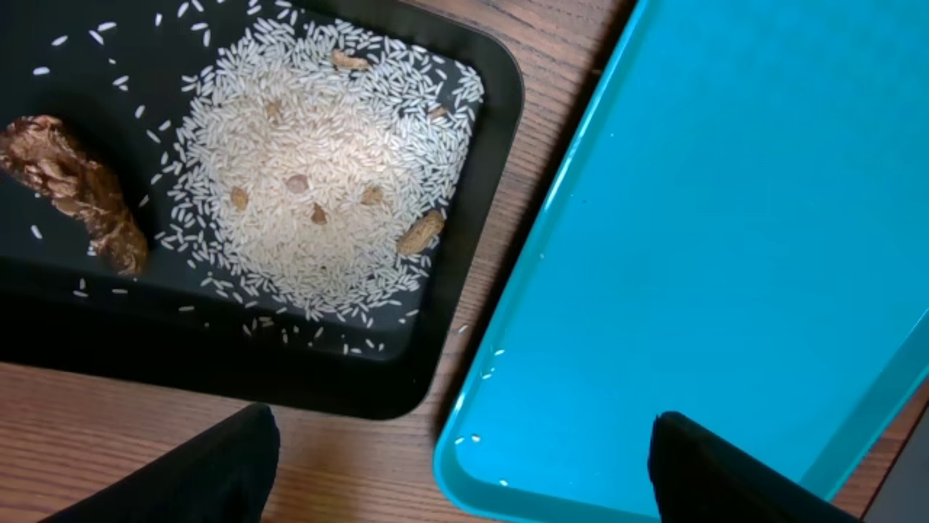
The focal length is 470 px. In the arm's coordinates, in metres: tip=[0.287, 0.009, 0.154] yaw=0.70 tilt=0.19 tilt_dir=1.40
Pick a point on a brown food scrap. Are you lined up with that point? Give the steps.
Brown food scrap: at (47, 160)
Where the gripper would land: (419, 229)
Gap right in the image ≈ -0.151 m
Gap up in the image ≈ 0.038 m
Image right, in the arm's axes = (cos(yaw), sin(yaw)) = (cos(0.70), sin(0.70)) = (0.765, 0.644)
Image up, in the arm's axes = (-sin(yaw), cos(yaw)) = (-0.644, 0.765)
Move = gap right × image right + gap up × image up = -0.151 × (0.765, 0.644) + 0.038 × (-0.644, 0.765) = (-0.140, -0.068) m
New position = tip + move = (0.287, 0.009) + (-0.140, -0.068) = (0.147, -0.059) m
Length of the move = √((-0.140)² + (-0.068)²) = 0.156 m
Lined up (within 0.02 m)? 0.156 ≥ 0.02, so no
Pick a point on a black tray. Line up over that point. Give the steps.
Black tray: at (118, 336)
Where the gripper would land: (419, 229)
Gap right in the image ≈ -0.153 m
Gap up in the image ≈ -0.051 m
Image right, in the arm's axes = (cos(yaw), sin(yaw)) = (cos(0.70), sin(0.70)) = (0.765, 0.644)
Image up, in the arm's axes = (-sin(yaw), cos(yaw)) = (-0.644, 0.765)
Move = gap right × image right + gap up × image up = -0.153 × (0.765, 0.644) + (-0.051) × (-0.644, 0.765) = (-0.084, -0.138) m
New position = tip + move = (0.287, 0.009) + (-0.084, -0.138) = (0.203, -0.129) m
Length of the move = √((-0.084)² + (-0.138)²) = 0.162 m
Already lined up (within 0.02 m)? 0.162 ≥ 0.02, so no
